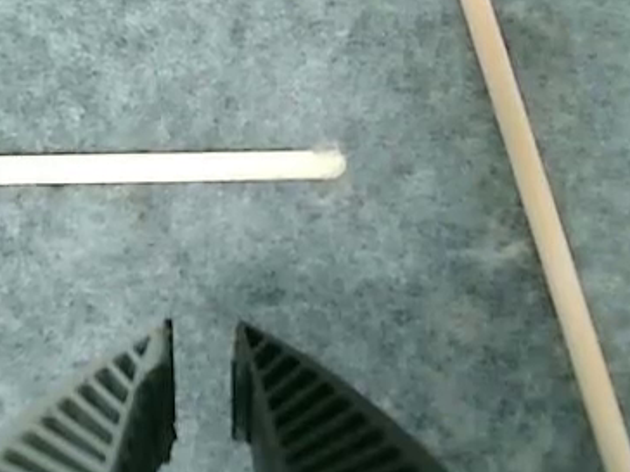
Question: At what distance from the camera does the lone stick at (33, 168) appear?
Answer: Roughly 178 mm.

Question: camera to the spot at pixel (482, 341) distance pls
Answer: About 187 mm from the camera.

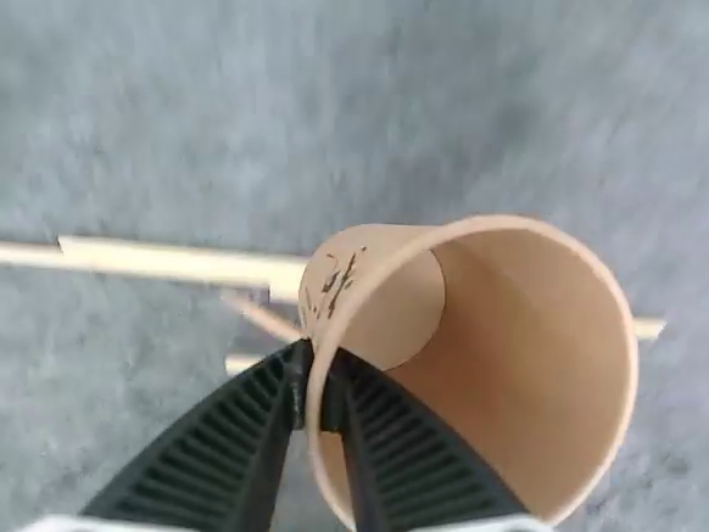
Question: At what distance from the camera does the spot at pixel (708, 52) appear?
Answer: Roughly 271 mm.

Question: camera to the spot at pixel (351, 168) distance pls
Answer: About 262 mm from the camera.

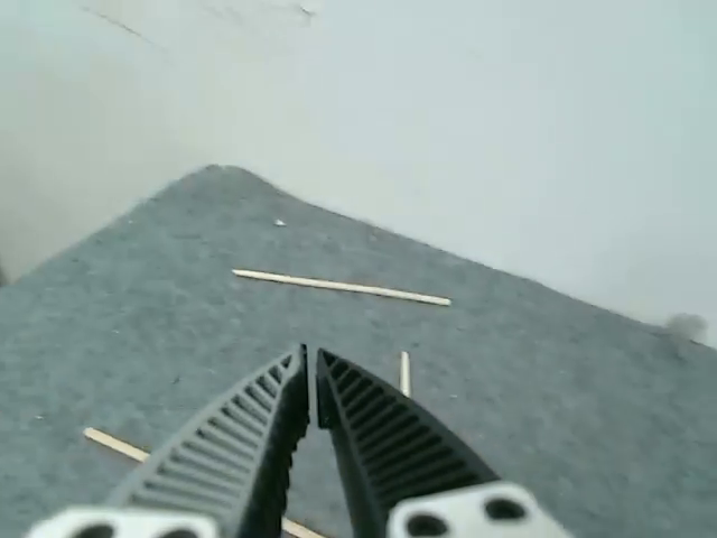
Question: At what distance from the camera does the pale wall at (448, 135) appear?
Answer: Roughly 407 mm.

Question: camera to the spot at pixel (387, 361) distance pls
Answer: About 366 mm from the camera.

